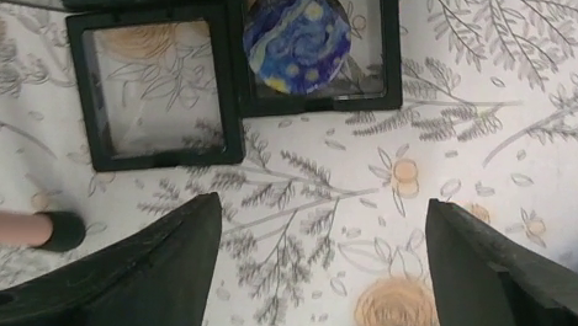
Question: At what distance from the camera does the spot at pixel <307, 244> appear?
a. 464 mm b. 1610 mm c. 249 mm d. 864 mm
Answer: c.

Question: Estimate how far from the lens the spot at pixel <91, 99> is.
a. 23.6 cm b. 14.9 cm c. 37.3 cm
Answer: a.

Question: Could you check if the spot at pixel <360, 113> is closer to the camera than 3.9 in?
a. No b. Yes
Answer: a.

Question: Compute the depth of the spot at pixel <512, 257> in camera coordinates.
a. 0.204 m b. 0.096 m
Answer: b.

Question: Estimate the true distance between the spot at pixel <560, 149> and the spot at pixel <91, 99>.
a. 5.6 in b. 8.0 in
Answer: b.

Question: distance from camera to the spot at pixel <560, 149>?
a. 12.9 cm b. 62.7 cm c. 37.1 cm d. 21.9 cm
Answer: d.

